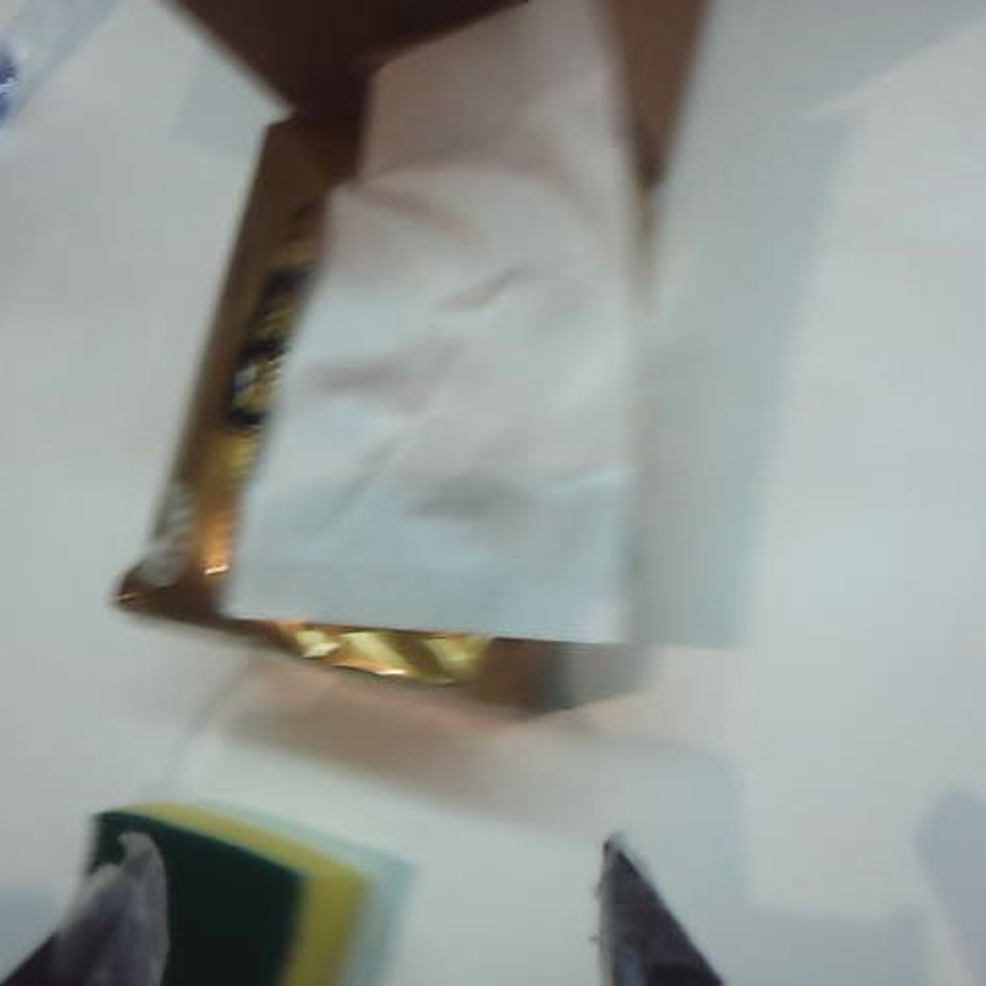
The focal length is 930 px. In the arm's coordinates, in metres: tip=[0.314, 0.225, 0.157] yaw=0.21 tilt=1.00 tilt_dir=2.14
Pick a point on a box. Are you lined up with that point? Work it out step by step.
Box: pixel (313, 50)
Spot straight below the gripper: (729, 854)
Offset right in the image ≈ -0.065 m
Offset up in the image ≈ 0.180 m
Image right, in the arm's axes = (cos(yaw), sin(yaw)) = (cos(0.21), sin(0.21)) = (0.978, 0.208)
Image up, in the arm's axes = (-sin(yaw), cos(yaw)) = (-0.208, 0.978)
Move = offset right × image right + offset up × image up = -0.065 × (0.978, 0.208) + 0.180 × (-0.208, 0.978) = (-0.101, 0.163) m
Goal = tip + move = (0.314, 0.225) + (-0.101, 0.163) = (0.213, 0.388) m
Length of the move = √((-0.101)² + 0.163²) = 0.192 m
Lined up (within 0.02 m)? 0.192 ≥ 0.02, so no
